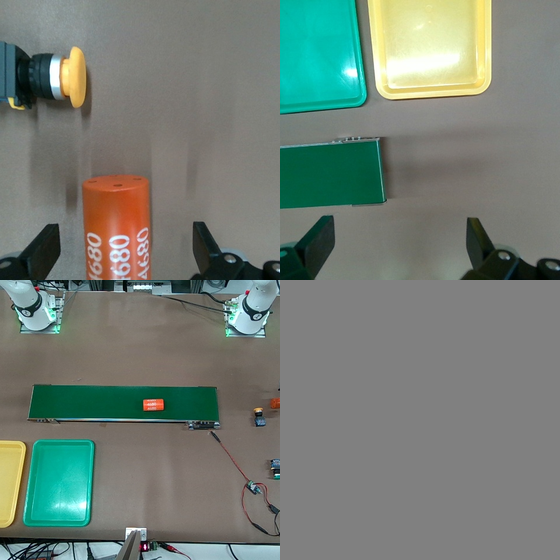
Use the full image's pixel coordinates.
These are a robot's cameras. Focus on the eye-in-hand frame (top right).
Depth reading at the spot at (515, 203), in m? The spot at (515, 203) sits about 0.602 m away.
Depth reading at the long dark-green conveyor belt at (305, 175), in m? The long dark-green conveyor belt at (305, 175) sits about 0.520 m away.
Depth reading at the yellow tray at (430, 47), in m? The yellow tray at (430, 47) sits about 0.529 m away.
Depth reading at the spot at (476, 209), in m? The spot at (476, 209) sits about 0.607 m away.
Depth reading at the spot at (551, 131), in m? The spot at (551, 131) sits about 0.564 m away.
